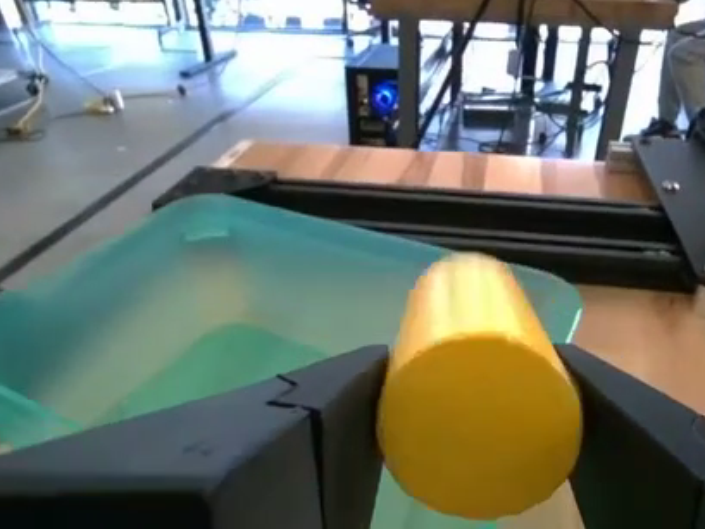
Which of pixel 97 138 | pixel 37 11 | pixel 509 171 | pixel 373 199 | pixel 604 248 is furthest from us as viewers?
pixel 37 11

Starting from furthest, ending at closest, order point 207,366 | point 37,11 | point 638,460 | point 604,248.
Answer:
point 37,11 > point 604,248 > point 207,366 > point 638,460

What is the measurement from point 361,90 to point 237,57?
7.645 feet

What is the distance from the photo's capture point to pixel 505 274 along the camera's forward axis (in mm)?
119

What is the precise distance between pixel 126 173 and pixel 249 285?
2525 mm

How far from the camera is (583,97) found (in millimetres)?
2491

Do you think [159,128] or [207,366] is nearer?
[207,366]

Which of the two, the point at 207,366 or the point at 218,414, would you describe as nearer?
the point at 218,414

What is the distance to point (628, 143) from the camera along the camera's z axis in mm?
411

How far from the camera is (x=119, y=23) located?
4.190 meters

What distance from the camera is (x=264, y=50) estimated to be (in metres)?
4.177

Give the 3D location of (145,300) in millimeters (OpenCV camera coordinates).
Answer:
(-87, 16, 250)

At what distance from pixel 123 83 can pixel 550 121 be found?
2.598 m

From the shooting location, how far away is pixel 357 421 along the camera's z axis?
7.4 centimetres

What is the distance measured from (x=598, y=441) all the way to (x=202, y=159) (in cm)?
272.0

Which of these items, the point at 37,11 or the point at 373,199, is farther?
the point at 37,11

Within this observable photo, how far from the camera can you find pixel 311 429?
0.222 feet

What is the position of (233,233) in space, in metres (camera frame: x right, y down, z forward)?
(-0.055, -0.014, 0.271)

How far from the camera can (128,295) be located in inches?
9.57

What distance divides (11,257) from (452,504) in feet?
7.452

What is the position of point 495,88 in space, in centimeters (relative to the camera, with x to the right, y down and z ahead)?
(69.1, -84.6, 263.7)

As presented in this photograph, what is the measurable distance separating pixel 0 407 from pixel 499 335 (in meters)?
0.162

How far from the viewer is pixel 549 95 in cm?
254.9
